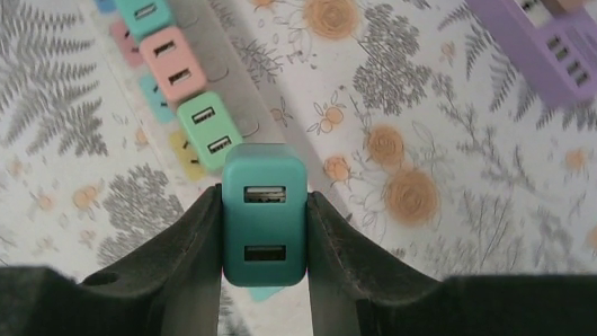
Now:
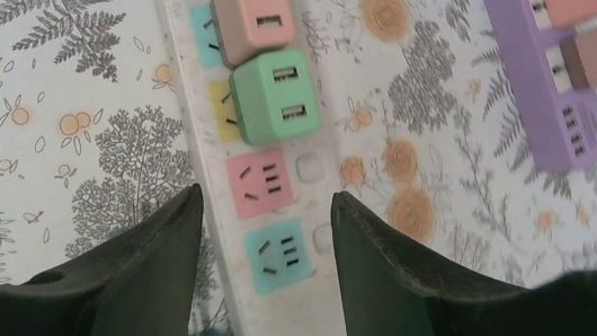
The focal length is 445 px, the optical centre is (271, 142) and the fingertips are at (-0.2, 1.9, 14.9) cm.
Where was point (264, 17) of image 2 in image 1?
[175, 74]
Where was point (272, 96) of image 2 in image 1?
[197, 138]
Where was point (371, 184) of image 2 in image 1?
[358, 176]
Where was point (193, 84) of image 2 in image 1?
[155, 140]
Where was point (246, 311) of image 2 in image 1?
[249, 319]
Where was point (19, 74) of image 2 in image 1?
[36, 172]
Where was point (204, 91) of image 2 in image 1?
[166, 144]
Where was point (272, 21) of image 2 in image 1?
[184, 75]
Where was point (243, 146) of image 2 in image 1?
[210, 179]
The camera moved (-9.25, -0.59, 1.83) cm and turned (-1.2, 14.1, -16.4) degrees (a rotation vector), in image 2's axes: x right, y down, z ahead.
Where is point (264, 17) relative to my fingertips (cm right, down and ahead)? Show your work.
Same point in image 1: (175, 74)
Lens distortion: small
Corrected for the turn = (175, 74) rotated by (1.2, -14.1, 16.4) degrees = (80, 15)
Disparity in x = 80 - 264 = -184 px
Pixels from centre = 80 - 271 = -191 px
Depth = (focal length · move right - pixels from centre · move ahead) / disparity = (445 · (-9.25) - (-191) · 1.83) / (-184) = (-4116.25 - (-349.53)) / (-184) = -3766.72 / (-184) = 20.5 cm
Right of the camera = (x - centre x) · depth / focal length = (264 - 271) · 20.5 / 445 = -0.3 cm
Down from the camera = (y - centre y) · depth / focal length = (17 - 142) · 20.5 / 445 = -5.8 cm
Offset = (right, down, depth) - fingertips = (-0.3, -5.8, 20.5) - (-0.2, 1.9, 14.9) = (-0.1, -7.7, 5.6) cm
Is that point where the fingertips would close? no
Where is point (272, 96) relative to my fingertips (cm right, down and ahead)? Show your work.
Same point in image 1: (197, 138)
Lens distortion: small
Corrected for the turn = (197, 138) rotated by (1.2, -14.1, 16.4) degrees = (85, 89)
Disparity in x = 85 - 272 = -187 px
Pixels from centre = 85 - 271 = -186 px
Depth = (focal length · move right - pixels from centre · move ahead) / disparity = (445 · (-9.25) - (-186) · 1.83) / (-187) = (-4116.25 - (-340.38)) / (-187) = -3775.87 / (-187) = 20.2 cm
Right of the camera = (x - centre x) · depth / focal length = (272 - 271) · 20.2 / 445 = 0.0 cm
Down from the camera = (y - centre y) · depth / focal length = (96 - 142) · 20.2 / 445 = -2.1 cm
Offset = (right, down, depth) - fingertips = (0.0, -2.1, 20.2) - (-0.2, 1.9, 14.9) = (0.2, -4.0, 5.3) cm
Is that point where the fingertips would close? no
